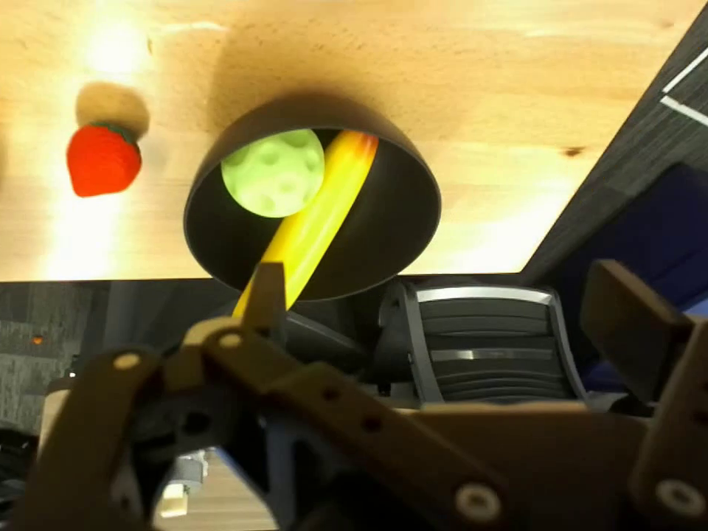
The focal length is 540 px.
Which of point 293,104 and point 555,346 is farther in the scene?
point 555,346

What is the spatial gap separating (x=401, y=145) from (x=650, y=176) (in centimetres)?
166.2

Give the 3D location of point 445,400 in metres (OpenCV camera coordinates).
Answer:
(0.210, 0.308, 1.235)

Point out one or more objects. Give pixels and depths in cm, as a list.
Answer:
- dimpled pale green ball (273, 172): 30.5 cm
- red strawberry (104, 161): 31.6 cm
- yellow banana (321, 222): 35.6 cm
- chair (483, 332): 137.0 cm

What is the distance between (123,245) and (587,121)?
362 millimetres

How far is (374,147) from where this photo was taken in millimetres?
349

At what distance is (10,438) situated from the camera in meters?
2.955

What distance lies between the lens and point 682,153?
1.614 metres

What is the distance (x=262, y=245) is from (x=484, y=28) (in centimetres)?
20.9

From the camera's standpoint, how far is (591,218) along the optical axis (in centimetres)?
180.7

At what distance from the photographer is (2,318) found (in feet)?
6.487

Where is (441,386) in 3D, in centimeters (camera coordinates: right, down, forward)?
(20.3, 28.1, 125.6)

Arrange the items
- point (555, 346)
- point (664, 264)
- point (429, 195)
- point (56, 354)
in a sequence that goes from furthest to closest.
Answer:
point (56, 354)
point (664, 264)
point (555, 346)
point (429, 195)

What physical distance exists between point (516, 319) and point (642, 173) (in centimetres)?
67.8

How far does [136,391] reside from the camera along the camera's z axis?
95 mm

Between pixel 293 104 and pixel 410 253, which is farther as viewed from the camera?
pixel 410 253

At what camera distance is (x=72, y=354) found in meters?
2.257

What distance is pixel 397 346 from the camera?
1.477 m
